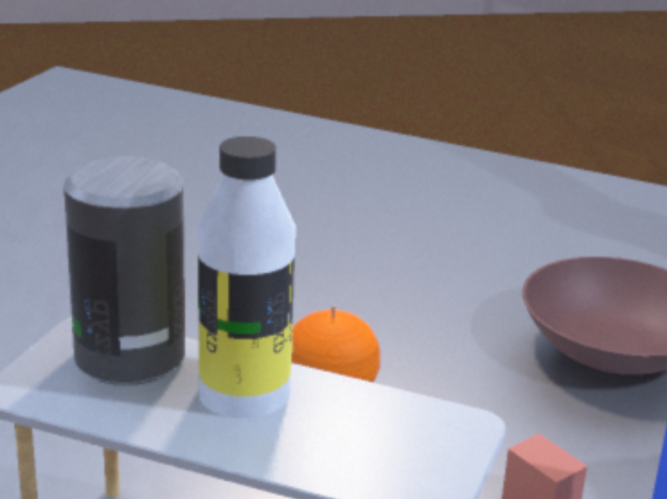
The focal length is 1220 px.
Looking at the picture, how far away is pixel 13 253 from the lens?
1.15 m

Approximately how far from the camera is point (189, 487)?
2.793 feet

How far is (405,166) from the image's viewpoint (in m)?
1.38

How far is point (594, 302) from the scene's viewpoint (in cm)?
108.3

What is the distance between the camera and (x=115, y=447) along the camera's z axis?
681 mm

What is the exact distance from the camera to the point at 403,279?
1.14 metres

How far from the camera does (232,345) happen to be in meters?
0.68

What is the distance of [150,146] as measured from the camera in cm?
139.3

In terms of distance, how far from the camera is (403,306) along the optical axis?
108.9 centimetres
